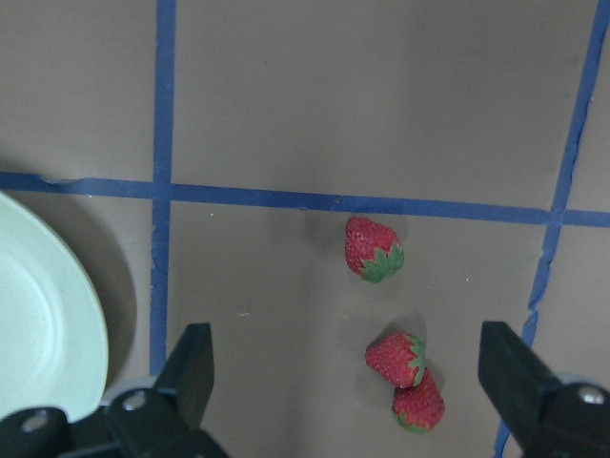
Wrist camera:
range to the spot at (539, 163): 266 mm
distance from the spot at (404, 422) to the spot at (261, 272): 127 mm
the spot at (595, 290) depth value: 292 mm
